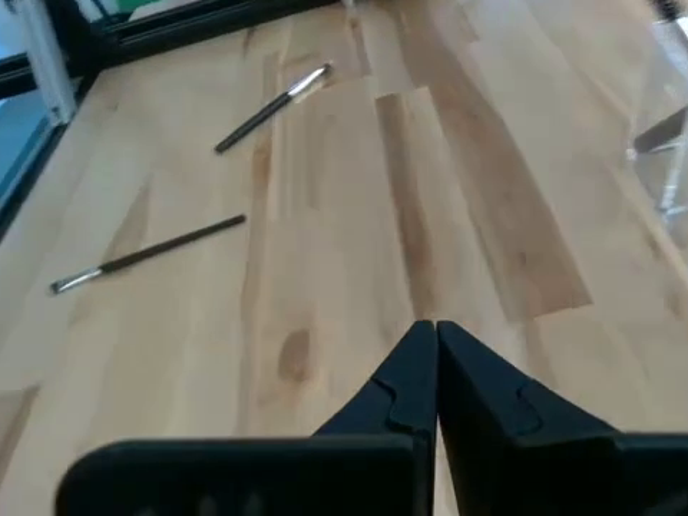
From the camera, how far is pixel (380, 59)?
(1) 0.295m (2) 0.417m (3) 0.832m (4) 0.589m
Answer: 2
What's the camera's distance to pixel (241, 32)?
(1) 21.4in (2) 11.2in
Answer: 1
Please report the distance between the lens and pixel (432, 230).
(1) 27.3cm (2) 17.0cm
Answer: 1
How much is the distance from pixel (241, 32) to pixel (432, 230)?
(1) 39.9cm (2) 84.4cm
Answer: 1
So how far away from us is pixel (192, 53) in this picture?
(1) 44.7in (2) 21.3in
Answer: 2
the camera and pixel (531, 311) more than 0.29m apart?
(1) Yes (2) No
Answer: 2
